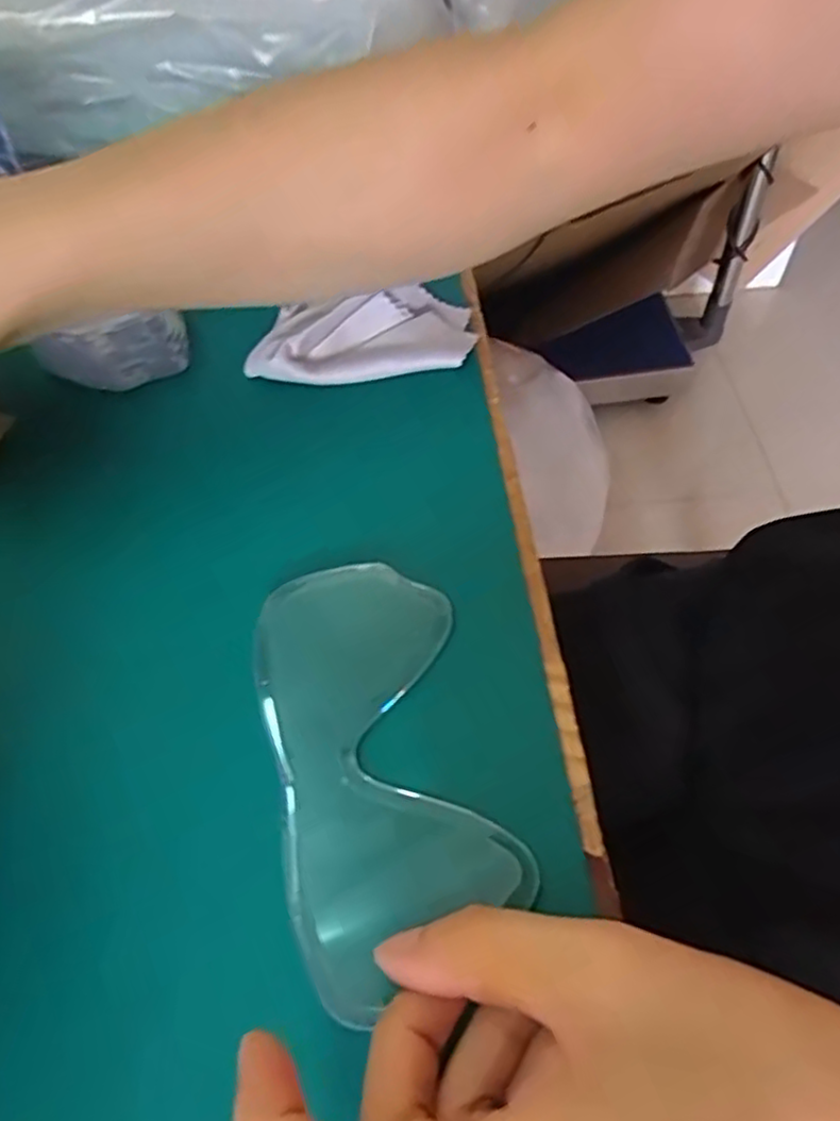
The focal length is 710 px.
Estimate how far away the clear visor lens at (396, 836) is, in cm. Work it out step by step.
Opposite edges: (267, 604), (393, 996)
Actual size ≈ 12.8 cm
Size in pixels = √((393 - 267)² + (996 - 604)²) = 412 px
Depth = focal length × actual size / size in pixels = 710 × 12.8 / 412 = 22.1 cm
